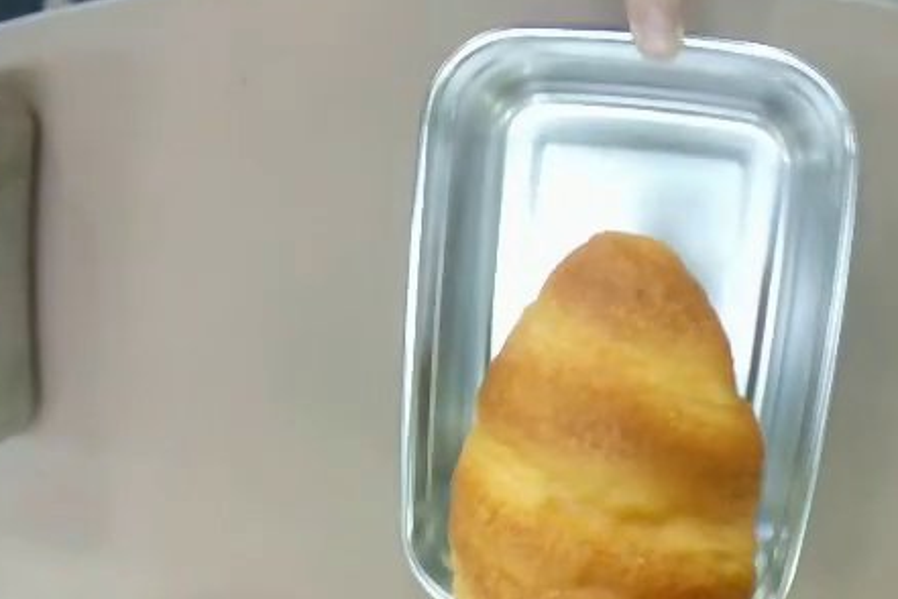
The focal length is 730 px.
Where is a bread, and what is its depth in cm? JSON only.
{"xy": [611, 457], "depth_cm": 10.4}
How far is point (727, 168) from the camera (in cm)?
24.9
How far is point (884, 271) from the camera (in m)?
0.252
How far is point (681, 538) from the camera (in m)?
0.105
